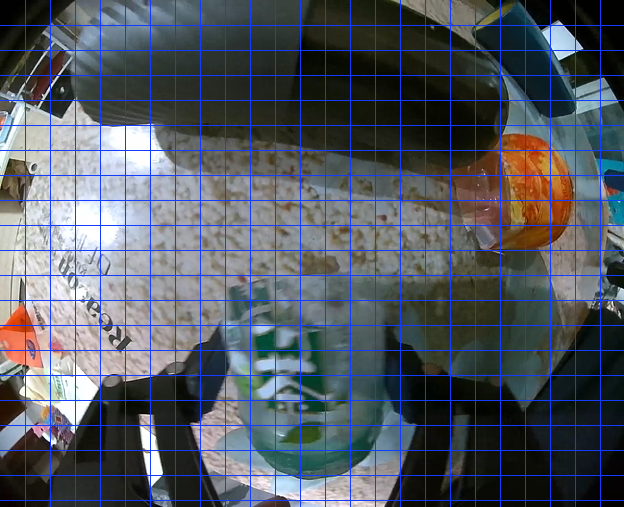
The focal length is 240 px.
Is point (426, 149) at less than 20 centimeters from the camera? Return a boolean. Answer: true
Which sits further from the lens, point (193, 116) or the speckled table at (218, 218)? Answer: speckled table at (218, 218)
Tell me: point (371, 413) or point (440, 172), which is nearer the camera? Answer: point (371, 413)
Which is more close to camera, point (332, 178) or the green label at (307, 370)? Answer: green label at (307, 370)
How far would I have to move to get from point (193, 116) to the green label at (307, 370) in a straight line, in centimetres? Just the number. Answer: 10.2
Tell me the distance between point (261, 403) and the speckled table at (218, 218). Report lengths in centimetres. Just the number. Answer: 8.9
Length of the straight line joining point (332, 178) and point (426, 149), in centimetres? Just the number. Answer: 5.1
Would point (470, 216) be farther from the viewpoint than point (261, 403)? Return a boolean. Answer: true
